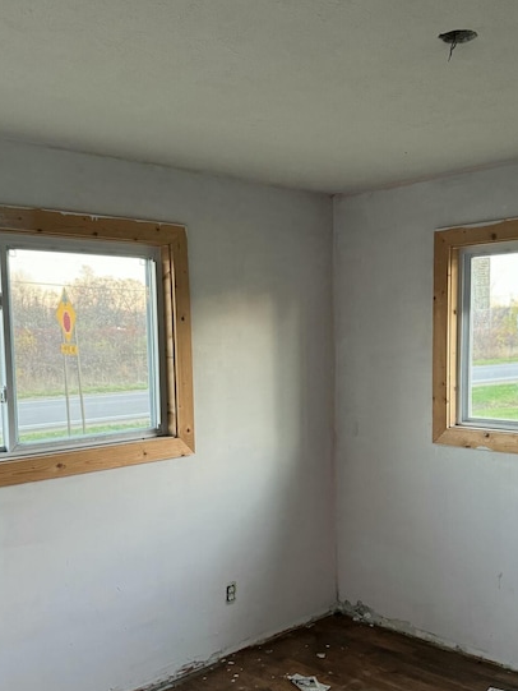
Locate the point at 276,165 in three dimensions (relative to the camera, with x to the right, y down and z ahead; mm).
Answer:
(88, -883, 3715)

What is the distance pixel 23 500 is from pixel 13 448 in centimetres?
22

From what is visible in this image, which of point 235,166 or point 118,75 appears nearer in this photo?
point 118,75

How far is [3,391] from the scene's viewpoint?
3.17 m

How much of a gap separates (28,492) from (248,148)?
5.89 ft

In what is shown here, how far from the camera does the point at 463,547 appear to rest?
3.89 m

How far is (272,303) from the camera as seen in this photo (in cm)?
422

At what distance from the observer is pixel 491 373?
3.86m

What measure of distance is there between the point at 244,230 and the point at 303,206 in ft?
1.62

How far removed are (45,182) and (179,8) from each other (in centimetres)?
156

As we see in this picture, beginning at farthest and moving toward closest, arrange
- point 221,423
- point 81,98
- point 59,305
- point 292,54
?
point 221,423 → point 59,305 → point 81,98 → point 292,54

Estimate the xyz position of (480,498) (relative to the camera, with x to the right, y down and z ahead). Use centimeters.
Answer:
(118, 81, 382)

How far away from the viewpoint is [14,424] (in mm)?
3214

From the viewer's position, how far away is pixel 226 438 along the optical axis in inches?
157

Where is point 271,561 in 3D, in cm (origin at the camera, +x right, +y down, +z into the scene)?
(7, 126, 421)

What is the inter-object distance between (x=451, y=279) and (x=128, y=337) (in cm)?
173

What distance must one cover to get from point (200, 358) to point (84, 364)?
2.17 ft

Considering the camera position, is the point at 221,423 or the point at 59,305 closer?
the point at 59,305

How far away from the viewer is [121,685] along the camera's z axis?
137 inches

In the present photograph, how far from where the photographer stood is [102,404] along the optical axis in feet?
11.6

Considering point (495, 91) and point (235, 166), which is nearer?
point (495, 91)

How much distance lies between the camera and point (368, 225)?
435 cm

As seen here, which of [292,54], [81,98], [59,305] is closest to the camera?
[292,54]
